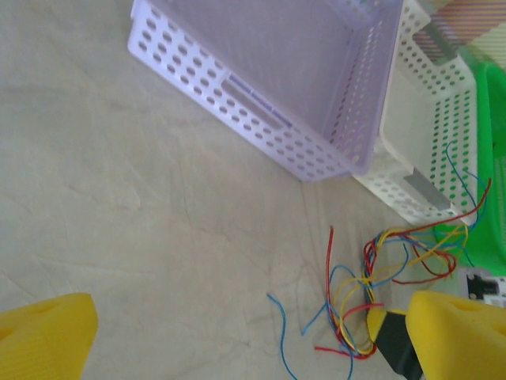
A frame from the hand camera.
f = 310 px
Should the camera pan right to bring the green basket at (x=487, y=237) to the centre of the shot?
yes
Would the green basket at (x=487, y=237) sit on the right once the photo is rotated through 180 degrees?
no
